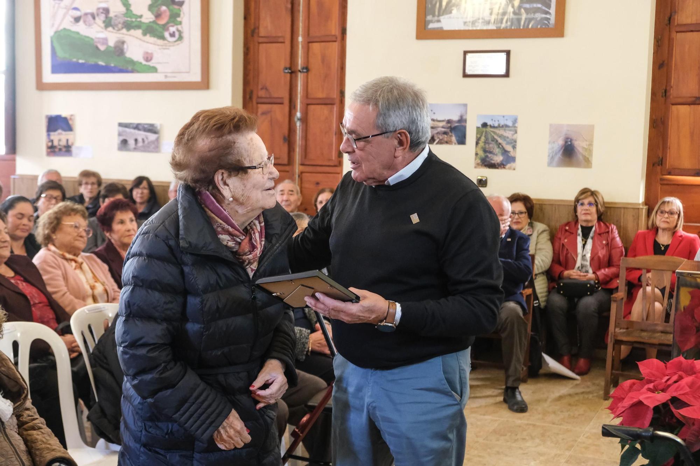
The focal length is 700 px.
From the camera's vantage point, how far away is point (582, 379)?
5.04m

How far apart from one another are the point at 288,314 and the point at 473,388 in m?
3.12

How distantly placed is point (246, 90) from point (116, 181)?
1705 millimetres

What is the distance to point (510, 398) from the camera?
4379 millimetres

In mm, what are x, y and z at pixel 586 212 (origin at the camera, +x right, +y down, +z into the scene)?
(1844, -161, 5492)

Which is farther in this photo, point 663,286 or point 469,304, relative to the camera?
point 663,286

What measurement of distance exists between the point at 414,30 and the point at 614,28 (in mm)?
1639

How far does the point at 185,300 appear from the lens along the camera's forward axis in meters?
1.59

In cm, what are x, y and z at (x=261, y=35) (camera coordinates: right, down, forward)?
(-87, -196, 697)

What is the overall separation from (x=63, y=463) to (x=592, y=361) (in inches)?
177

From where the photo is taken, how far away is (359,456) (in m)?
1.83

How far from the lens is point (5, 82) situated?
25.5 feet

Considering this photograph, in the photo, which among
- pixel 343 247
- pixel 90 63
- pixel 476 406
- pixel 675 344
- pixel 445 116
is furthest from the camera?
pixel 90 63

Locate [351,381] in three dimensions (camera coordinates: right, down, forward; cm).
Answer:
(0, 39, 183)

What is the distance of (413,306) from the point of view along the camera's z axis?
165cm

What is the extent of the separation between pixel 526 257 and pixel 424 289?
10.3ft

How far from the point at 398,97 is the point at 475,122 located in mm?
4432

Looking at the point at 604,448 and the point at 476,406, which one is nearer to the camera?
the point at 604,448

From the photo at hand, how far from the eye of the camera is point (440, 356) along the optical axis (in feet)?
5.76

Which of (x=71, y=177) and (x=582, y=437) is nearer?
(x=582, y=437)

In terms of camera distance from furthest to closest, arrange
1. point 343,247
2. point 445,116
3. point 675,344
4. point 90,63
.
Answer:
point 90,63 > point 445,116 > point 343,247 > point 675,344

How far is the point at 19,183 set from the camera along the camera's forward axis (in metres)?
7.84

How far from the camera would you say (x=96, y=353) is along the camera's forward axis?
104 inches
